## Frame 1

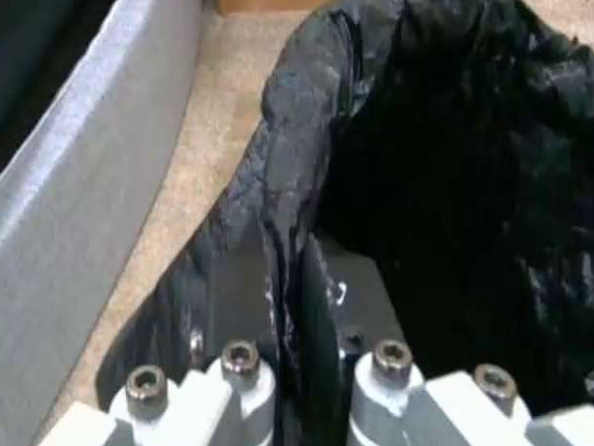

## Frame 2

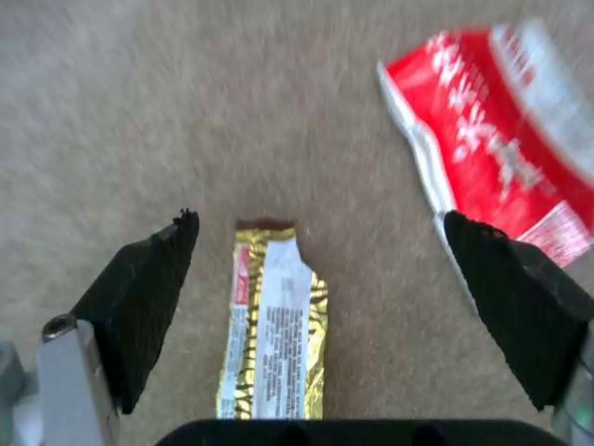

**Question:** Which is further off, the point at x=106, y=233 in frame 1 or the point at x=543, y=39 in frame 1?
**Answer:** the point at x=106, y=233 in frame 1

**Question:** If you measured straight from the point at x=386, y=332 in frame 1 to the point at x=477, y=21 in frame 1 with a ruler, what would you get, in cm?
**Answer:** around 12.2 cm

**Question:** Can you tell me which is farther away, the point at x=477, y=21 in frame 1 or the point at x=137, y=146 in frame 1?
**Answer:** the point at x=137, y=146 in frame 1

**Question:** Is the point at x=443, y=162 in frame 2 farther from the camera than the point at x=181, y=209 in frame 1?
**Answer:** no

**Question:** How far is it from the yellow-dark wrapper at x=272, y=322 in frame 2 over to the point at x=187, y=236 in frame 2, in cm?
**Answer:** around 9.4 cm

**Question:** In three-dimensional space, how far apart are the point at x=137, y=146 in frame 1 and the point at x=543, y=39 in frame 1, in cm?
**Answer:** around 50.2 cm

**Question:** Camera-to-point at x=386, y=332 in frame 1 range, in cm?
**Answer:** around 10.1 cm

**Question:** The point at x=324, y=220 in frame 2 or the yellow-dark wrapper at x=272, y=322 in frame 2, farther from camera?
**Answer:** the point at x=324, y=220 in frame 2

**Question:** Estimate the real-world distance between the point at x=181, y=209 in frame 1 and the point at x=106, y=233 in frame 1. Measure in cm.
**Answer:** around 12.7 cm

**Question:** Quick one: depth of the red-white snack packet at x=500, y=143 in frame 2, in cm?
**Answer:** around 20.6 cm

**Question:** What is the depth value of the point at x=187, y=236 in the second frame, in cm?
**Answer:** around 11.6 cm

